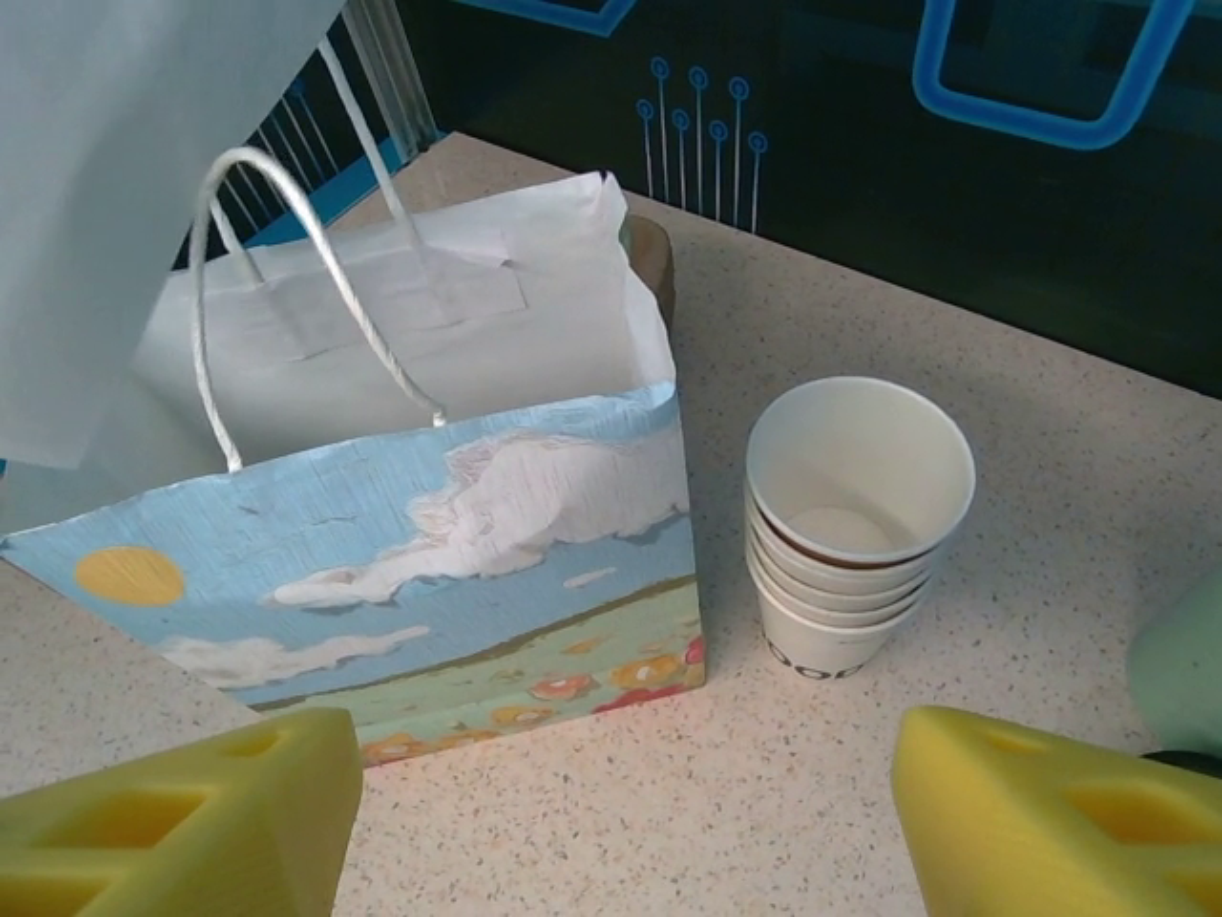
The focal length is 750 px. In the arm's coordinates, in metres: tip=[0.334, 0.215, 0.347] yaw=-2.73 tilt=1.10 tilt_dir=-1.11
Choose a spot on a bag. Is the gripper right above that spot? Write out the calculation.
Bag: pixel (472, 577)
Where the gripper would land: below the image
Error right in the image ≈ -0.068 m
Error up in the image ≈ 0.101 m
Image right, in the arm's axes = (cos(yaw), sin(yaw)) = (cos(-2.73), sin(-2.73)) = (-0.916, -0.400)
Image up, in the arm's axes = (-sin(yaw), cos(yaw)) = (0.400, -0.916)
Move = error right × image right + error up × image up = -0.068 × (-0.916, -0.400) + 0.101 × (0.400, -0.916) = (0.103, -0.065) m
Goal = tip + move = (0.334, 0.215) + (0.103, -0.065) = (0.437, 0.150) m
Distance to move = √(0.103² + (-0.065)²) = 0.122 m
Lined up (within 0.02 m)? 0.122 ≥ 0.02, so no
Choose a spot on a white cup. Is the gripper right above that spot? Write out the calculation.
White cup: pixel (860, 467)
Where the gripper would land: below the image
Error right in the image ≈ 0.091 m
Error up in the image ≈ 0.182 m
Image right, in the arm's axes = (cos(yaw), sin(yaw)) = (cos(-2.73), sin(-2.73)) = (-0.916, -0.400)
Image up, in the arm's axes = (-sin(yaw), cos(yaw)) = (0.400, -0.916)
Move = error right × image right + error up × image up = 0.091 × (-0.916, -0.400) + 0.182 × (0.400, -0.916) = (-0.011, -0.203) m
Goal = tip + move = (0.334, 0.215) + (-0.011, -0.203) = (0.323, 0.012) m
Distance to move = √((-0.011)² + (-0.203)²) = 0.203 m
Lined up (within 0.02 m)? 0.203 ≥ 0.02, so no
